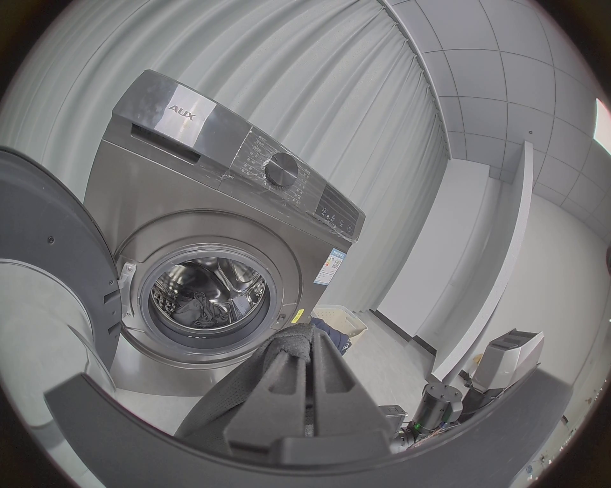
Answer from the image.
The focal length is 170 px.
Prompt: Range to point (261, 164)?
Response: In this image, the depth of point (261, 164) is roughly 10.1 in.

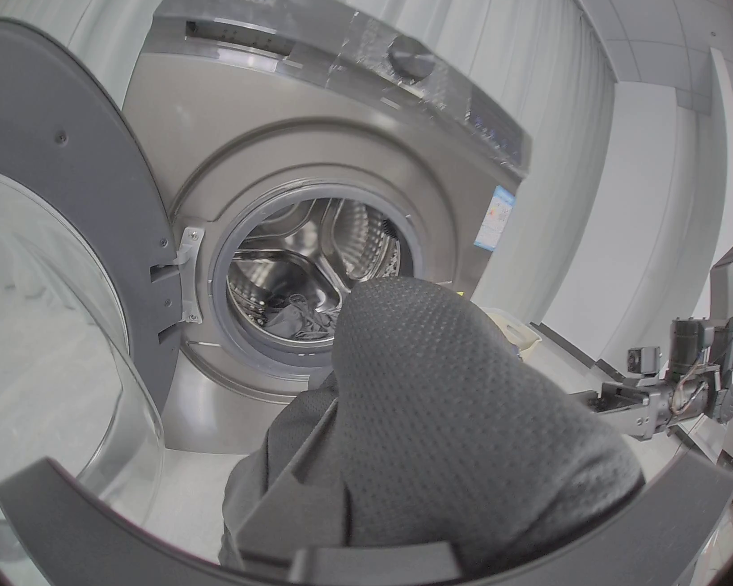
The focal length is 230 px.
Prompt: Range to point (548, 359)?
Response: In this image, the depth of point (548, 359) is roughly 59.6 in.

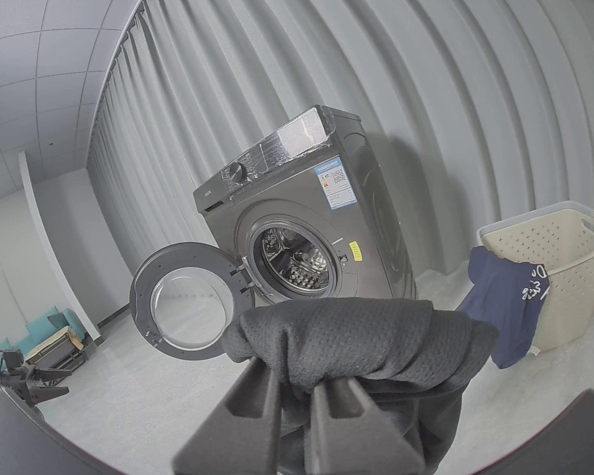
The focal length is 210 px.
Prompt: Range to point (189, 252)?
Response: In this image, the depth of point (189, 252) is roughly 27.0 in.

